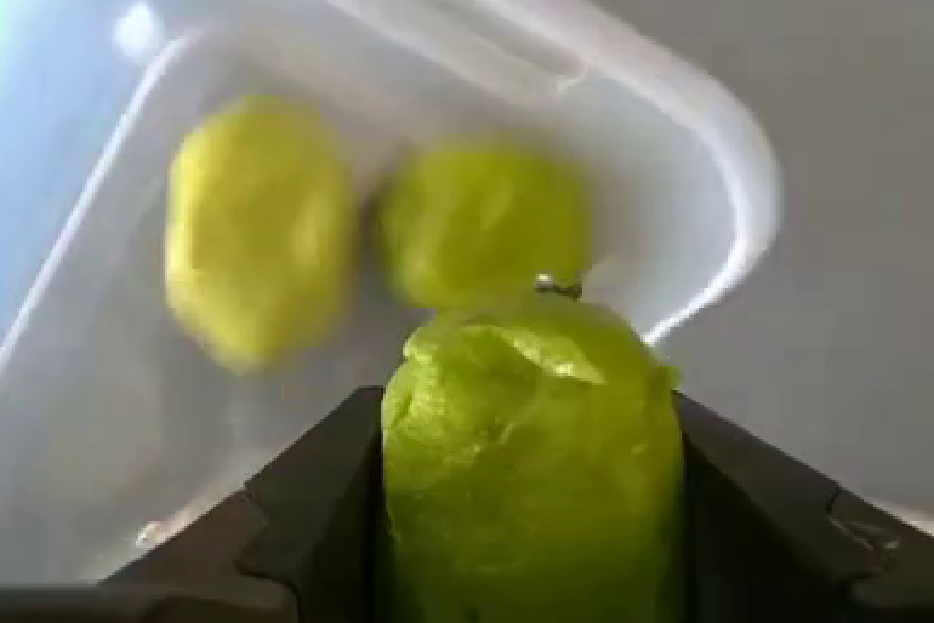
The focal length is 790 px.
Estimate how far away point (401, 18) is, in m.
0.21
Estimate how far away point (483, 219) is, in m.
0.17
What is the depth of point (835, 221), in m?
0.23
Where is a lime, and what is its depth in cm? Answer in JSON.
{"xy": [530, 602], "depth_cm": 7.9}
